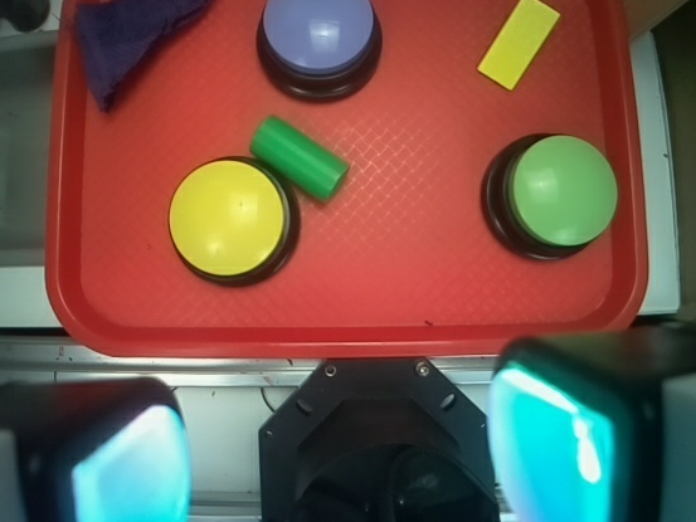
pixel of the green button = (x=564, y=189)
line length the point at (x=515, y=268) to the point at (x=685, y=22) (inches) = 8.8
